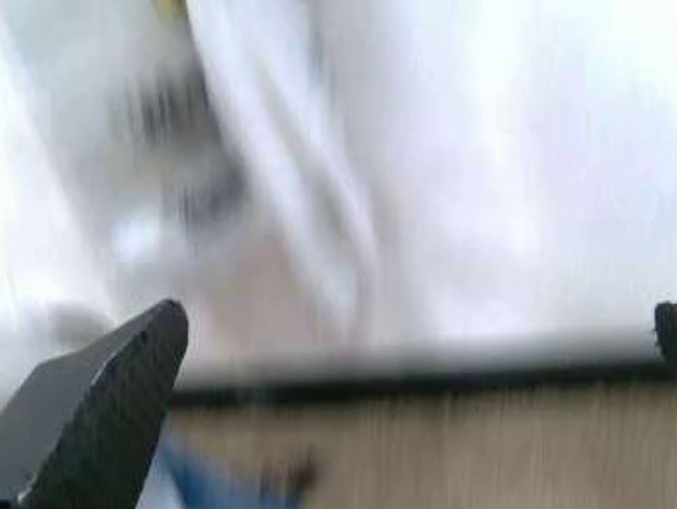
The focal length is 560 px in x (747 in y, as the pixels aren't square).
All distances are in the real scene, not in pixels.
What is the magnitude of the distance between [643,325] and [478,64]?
0.237 metres

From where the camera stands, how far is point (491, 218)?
47.7cm

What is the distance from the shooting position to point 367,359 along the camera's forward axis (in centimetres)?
57.0

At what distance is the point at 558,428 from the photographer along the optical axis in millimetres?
520

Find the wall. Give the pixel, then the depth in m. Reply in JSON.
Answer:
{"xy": [643, 99], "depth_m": 0.413}

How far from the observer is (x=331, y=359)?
58.0 centimetres

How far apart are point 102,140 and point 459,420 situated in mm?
379

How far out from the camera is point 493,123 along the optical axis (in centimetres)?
44.4

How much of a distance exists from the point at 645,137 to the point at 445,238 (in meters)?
0.168

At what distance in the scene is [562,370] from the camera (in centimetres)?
52.6

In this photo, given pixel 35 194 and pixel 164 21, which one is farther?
pixel 35 194

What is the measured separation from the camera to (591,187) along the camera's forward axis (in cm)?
44.8

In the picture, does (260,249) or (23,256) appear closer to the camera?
(260,249)

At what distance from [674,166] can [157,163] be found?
0.402m

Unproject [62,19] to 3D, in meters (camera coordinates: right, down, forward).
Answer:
(-0.186, -0.118, 0.392)

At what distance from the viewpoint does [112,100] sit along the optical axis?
41.8 cm

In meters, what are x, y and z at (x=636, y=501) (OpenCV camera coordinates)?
(0.254, 0.157, 0.455)
